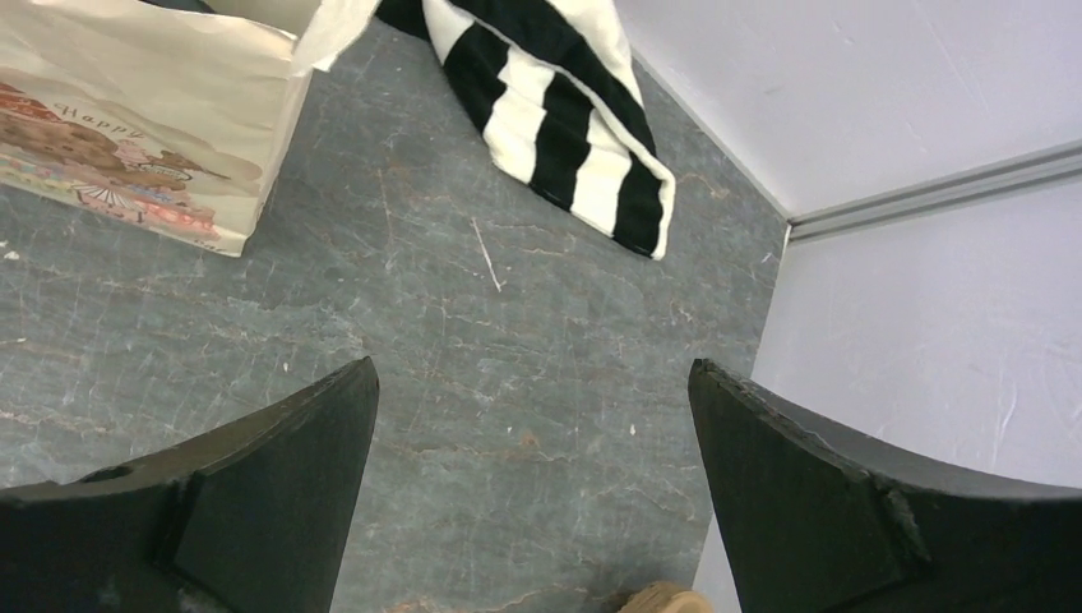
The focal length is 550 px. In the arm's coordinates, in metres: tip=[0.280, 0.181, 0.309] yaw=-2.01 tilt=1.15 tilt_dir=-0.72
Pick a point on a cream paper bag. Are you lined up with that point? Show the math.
Cream paper bag: at (152, 95)
Where the gripper would land if it went straight down: (313, 394)
Offset right in the picture ≈ -0.098 m
Offset up in the picture ≈ 0.086 m
Picture right, in the arm's axes = (cos(yaw), sin(yaw)) = (cos(-2.01), sin(-2.01)) = (-0.425, -0.905)
Picture up, in the arm's axes = (-sin(yaw), cos(yaw)) = (0.905, -0.425)
Move = offset right × picture right + offset up × picture up = -0.098 × (-0.425, -0.905) + 0.086 × (0.905, -0.425) = (0.119, 0.052) m
Target = tip + move = (0.280, 0.181) + (0.119, 0.052) = (0.399, 0.233) m
Length of the move = √(0.119² + 0.052²) = 0.130 m
Lined up (within 0.02 m)? 0.130 ≥ 0.02, so no
